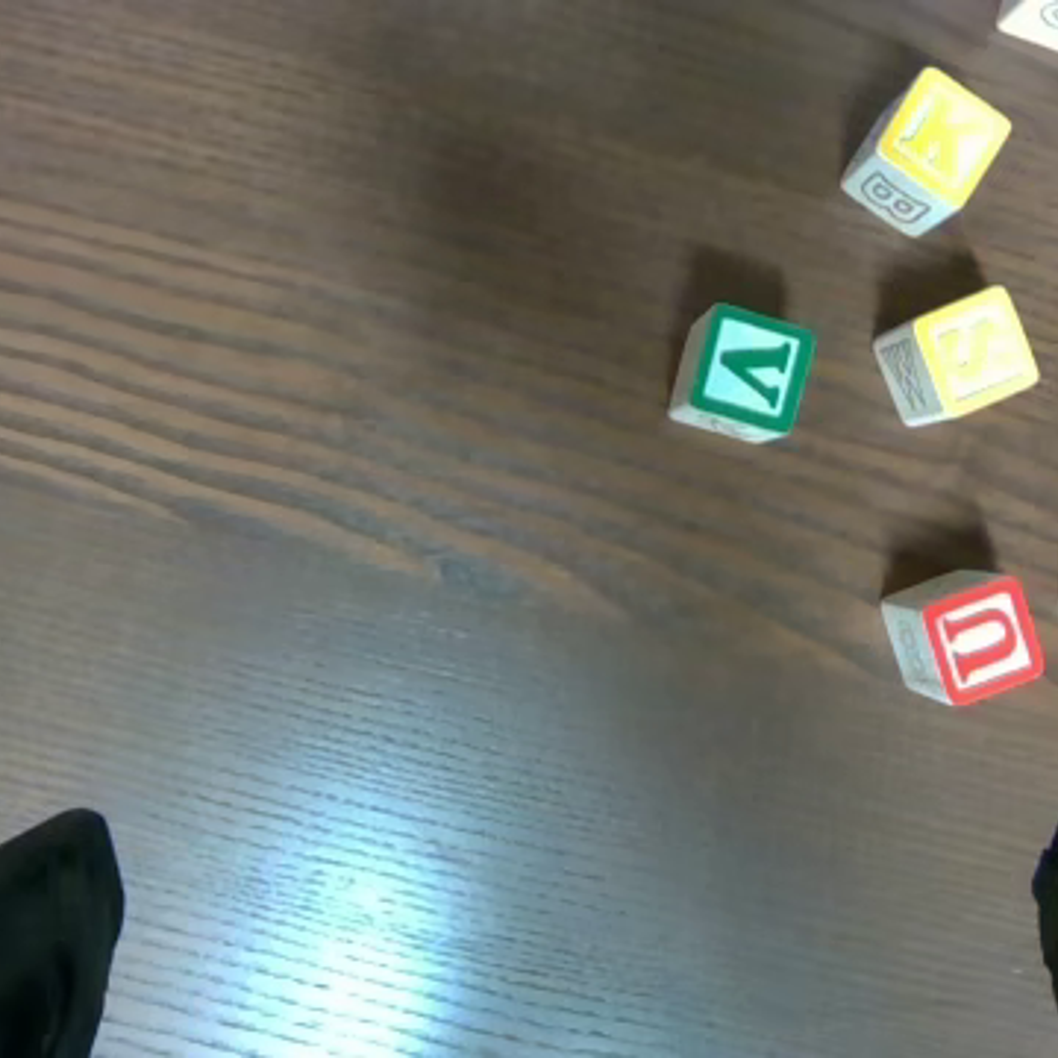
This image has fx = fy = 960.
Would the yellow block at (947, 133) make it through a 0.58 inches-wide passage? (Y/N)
N
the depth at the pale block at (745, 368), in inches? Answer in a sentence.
It's about 10.3 inches away.
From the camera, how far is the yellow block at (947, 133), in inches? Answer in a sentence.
The yellow block at (947, 133) sits about 10.4 inches away.
